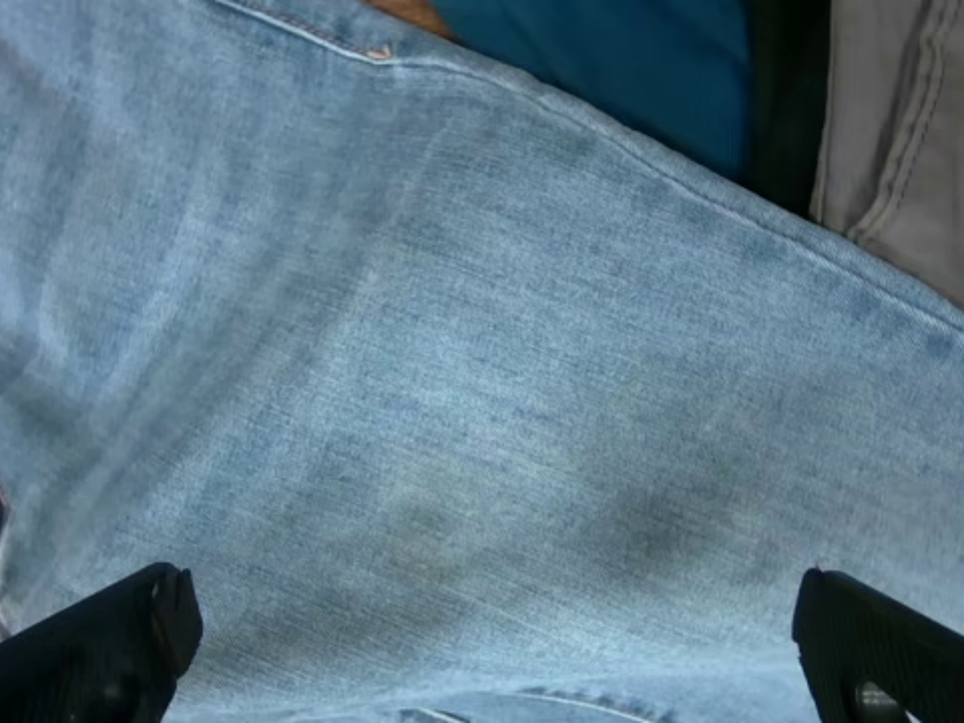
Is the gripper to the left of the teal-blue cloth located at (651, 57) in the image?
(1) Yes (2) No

(1)

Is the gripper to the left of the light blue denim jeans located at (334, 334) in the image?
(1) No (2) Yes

(1)

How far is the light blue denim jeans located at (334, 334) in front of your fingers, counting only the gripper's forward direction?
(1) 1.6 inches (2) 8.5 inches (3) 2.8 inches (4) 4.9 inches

(4)

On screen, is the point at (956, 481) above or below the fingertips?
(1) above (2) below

(1)

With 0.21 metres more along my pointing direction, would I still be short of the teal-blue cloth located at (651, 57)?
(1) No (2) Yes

(1)

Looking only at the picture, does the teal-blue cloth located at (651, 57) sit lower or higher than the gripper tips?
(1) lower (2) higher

(2)

